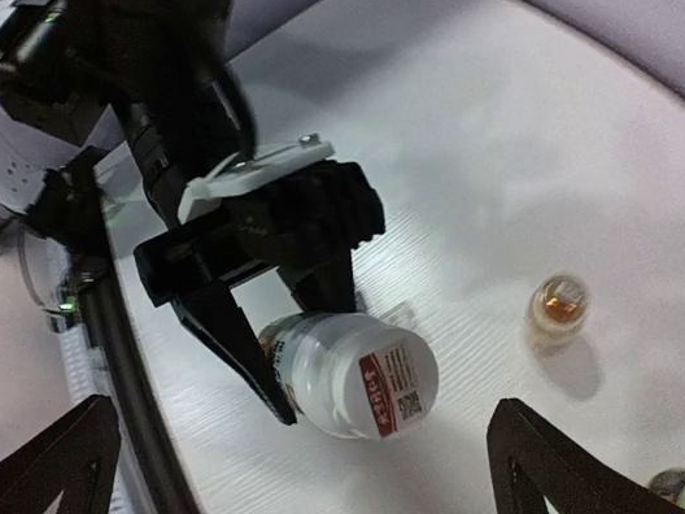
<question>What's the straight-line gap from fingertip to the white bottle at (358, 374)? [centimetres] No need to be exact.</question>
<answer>4</answer>
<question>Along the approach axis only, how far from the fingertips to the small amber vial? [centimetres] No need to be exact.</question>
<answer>15</answer>
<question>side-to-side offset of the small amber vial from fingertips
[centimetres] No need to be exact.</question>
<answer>right by 17</answer>
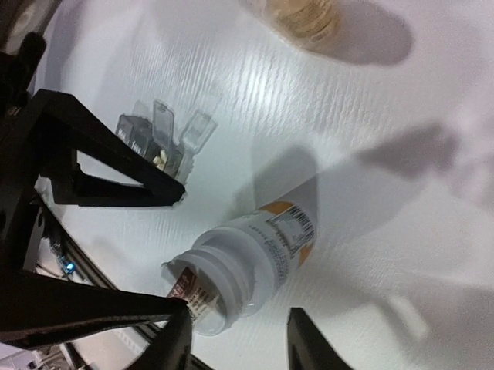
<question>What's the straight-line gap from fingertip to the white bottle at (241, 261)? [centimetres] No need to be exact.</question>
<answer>3</answer>
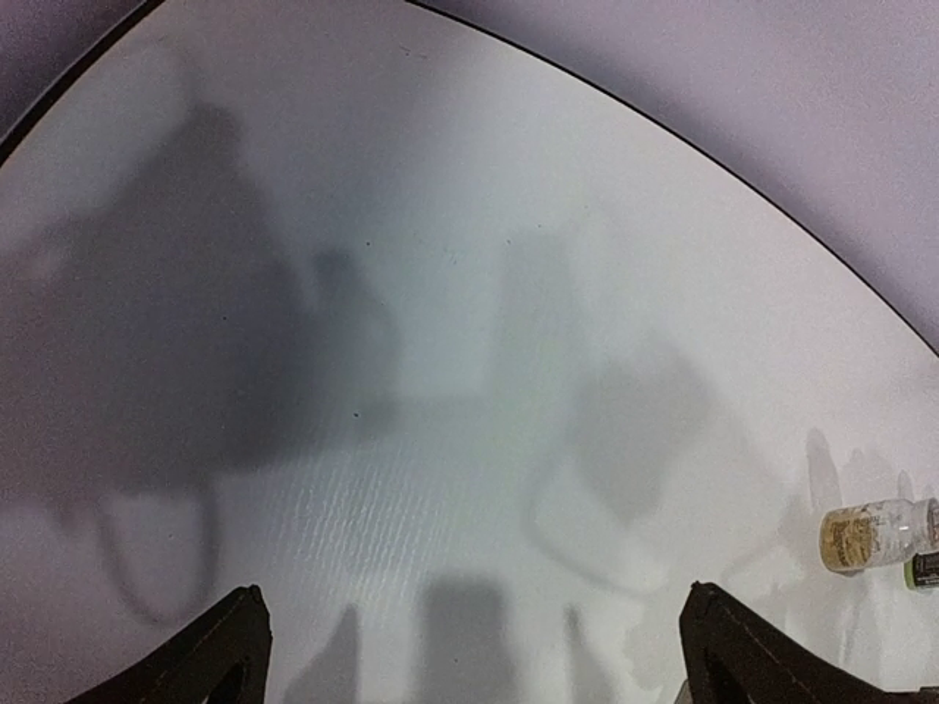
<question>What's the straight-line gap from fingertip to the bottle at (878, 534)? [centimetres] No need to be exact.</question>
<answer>34</answer>
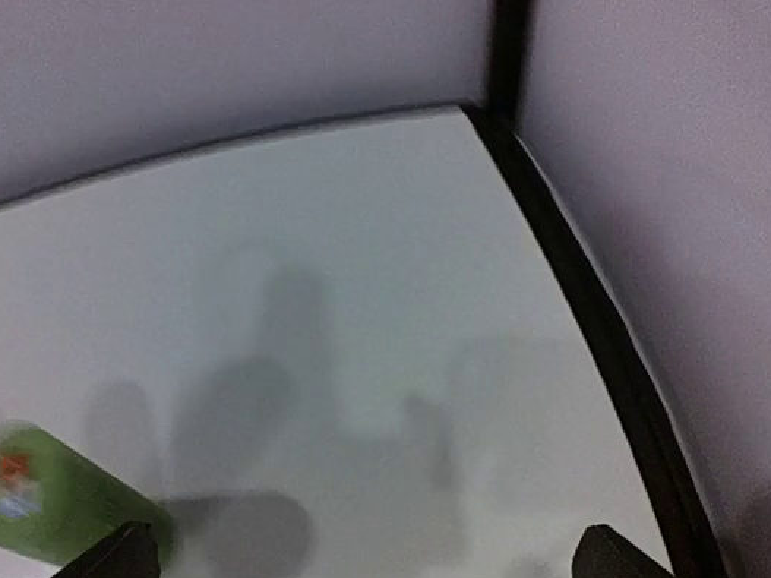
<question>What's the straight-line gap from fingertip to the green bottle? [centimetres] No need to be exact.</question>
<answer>12</answer>
